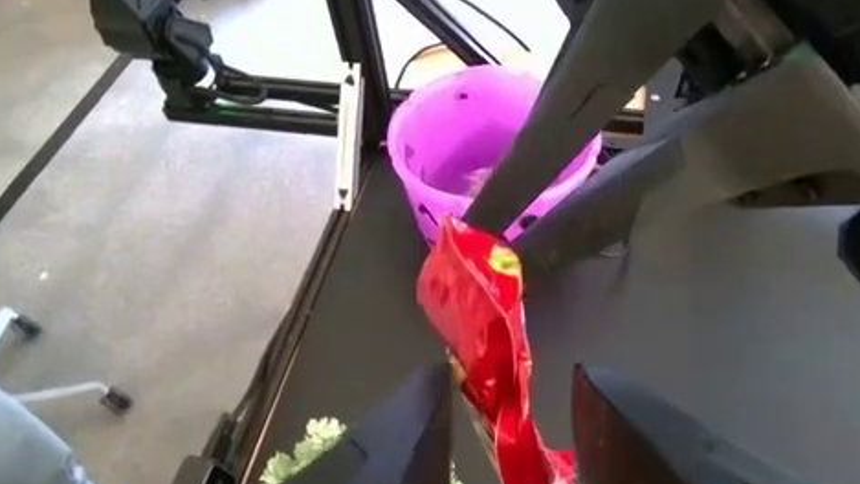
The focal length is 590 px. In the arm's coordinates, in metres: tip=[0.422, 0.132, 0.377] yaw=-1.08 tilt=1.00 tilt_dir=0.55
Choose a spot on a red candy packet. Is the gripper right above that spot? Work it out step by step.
Red candy packet: at (472, 272)
Where the gripper would land: (521, 382)
Error right in the image ≈ -0.007 m
Error up in the image ≈ 0.006 m
Image right, in the arm's axes = (cos(yaw), sin(yaw)) = (cos(-1.08), sin(-1.08)) = (0.471, -0.882)
Image up, in the arm's axes = (-sin(yaw), cos(yaw)) = (0.882, 0.471)
Move = error right × image right + error up × image up = -0.007 × (0.471, -0.882) + 0.006 × (0.882, 0.471) = (0.002, 0.009) m
New position = tip + move = (0.422, 0.132) + (0.002, 0.009) = (0.424, 0.141) m
Distance to move = √(0.002² + 0.009²) = 0.009 m
Lined up (within 0.02 m)? 0.009 < 0.02, so yes
